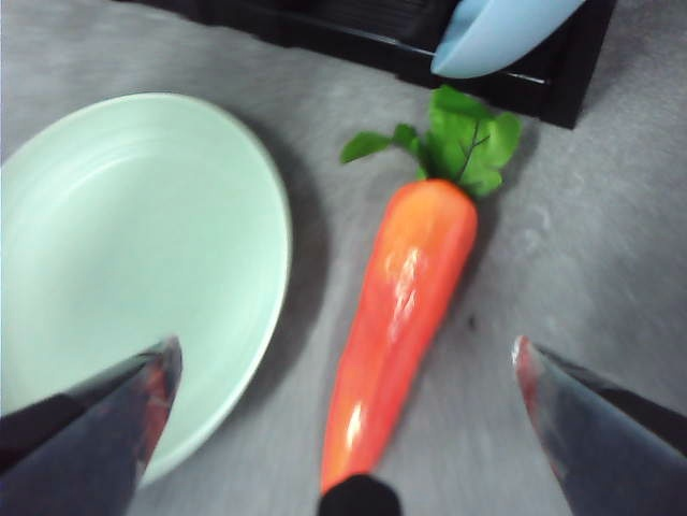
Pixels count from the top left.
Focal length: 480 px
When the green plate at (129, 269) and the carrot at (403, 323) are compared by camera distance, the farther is the green plate.
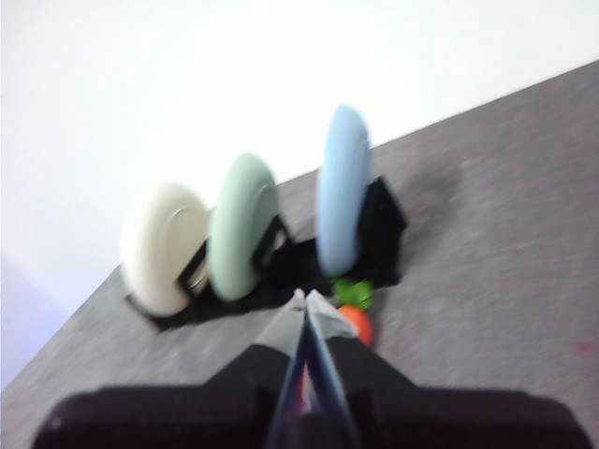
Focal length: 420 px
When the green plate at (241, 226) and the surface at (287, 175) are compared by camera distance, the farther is the surface at (287, 175).
